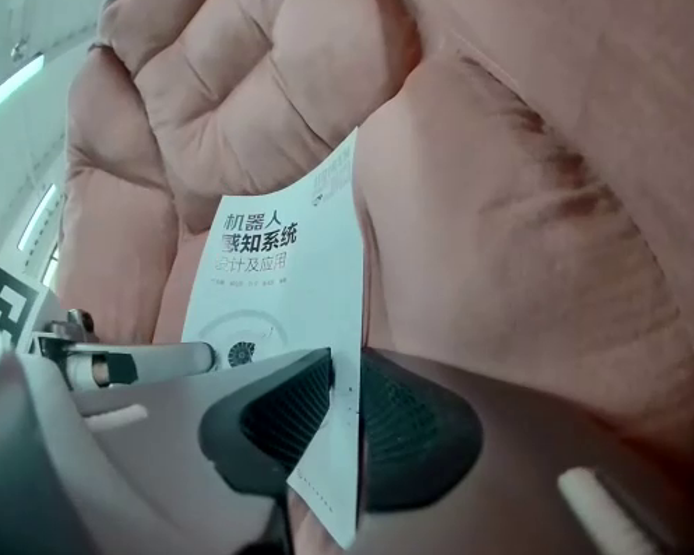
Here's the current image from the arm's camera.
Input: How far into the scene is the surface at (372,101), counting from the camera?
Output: Seen from the camera, the surface at (372,101) lies at a depth of 11.6 cm.
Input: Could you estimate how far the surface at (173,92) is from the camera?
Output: The range from the camera to the surface at (173,92) is 15.1 cm.
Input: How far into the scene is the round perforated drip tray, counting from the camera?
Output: I can't answer that: there isn't a round perforated drip tray in the photo.
